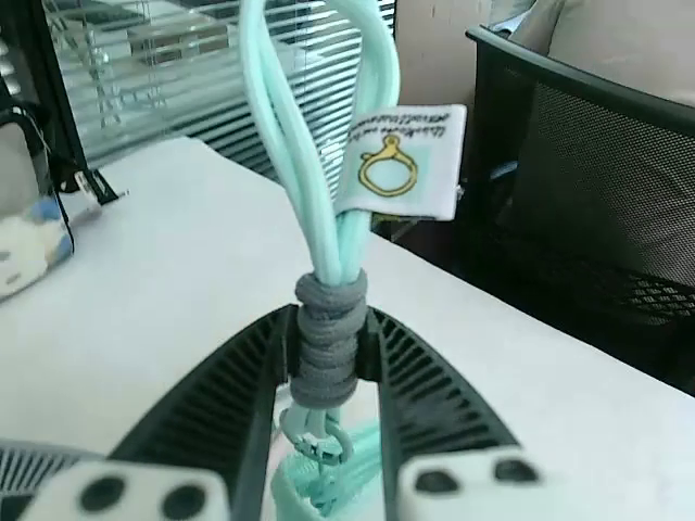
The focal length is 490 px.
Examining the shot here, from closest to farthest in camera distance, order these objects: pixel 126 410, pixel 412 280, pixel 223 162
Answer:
pixel 126 410 → pixel 412 280 → pixel 223 162

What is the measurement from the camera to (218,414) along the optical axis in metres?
0.10

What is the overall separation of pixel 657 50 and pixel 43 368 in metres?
0.85

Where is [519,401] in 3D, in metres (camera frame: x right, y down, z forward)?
(0.159, 0.139, 0.485)

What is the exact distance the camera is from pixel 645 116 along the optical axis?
615 millimetres

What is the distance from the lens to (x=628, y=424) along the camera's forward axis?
475mm

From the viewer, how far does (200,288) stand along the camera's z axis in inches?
22.60

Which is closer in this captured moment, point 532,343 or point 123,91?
point 532,343

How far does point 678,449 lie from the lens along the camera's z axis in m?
0.46

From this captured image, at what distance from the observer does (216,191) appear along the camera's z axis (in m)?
0.75

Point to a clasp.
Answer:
(316, 440)

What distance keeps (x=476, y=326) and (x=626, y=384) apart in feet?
0.53

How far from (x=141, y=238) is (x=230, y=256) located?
12.1 cm

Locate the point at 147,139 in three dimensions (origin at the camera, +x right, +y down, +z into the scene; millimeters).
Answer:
(-341, -196, 792)

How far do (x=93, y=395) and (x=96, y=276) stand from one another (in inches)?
6.96

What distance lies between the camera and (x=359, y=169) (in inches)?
4.84

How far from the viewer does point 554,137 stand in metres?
0.73
